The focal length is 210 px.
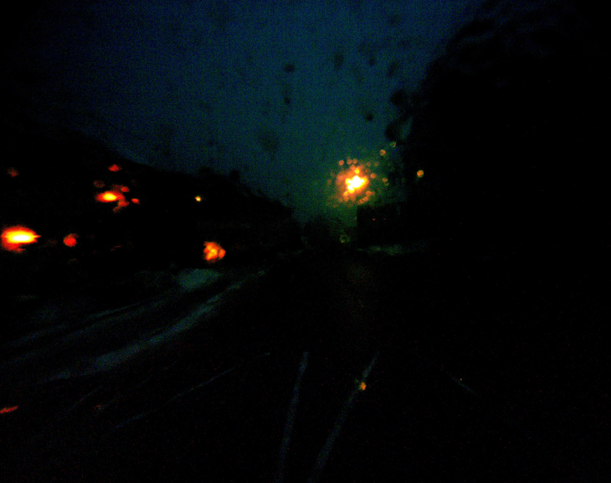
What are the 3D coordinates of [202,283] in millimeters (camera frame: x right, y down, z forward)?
(-4236, 1590, 8708)

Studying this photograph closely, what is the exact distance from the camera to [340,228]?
7369 cm

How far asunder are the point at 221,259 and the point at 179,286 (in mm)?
9206

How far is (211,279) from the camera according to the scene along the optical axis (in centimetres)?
903

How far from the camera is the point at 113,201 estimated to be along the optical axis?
44.1 feet

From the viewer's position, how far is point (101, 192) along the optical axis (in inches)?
504

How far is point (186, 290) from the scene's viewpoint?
7171mm

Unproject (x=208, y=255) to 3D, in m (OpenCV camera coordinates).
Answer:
(-7.41, 0.87, 16.23)

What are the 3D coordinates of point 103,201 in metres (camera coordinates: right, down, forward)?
(-11.95, -2.47, 12.61)

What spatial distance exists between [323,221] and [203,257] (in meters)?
54.6

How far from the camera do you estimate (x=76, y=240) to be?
11.1m

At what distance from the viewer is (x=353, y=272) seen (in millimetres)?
11238

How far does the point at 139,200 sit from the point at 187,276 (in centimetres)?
723

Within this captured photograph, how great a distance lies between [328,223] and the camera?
222 feet

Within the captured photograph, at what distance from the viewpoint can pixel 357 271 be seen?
11490 millimetres

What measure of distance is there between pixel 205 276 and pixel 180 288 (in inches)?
49.3
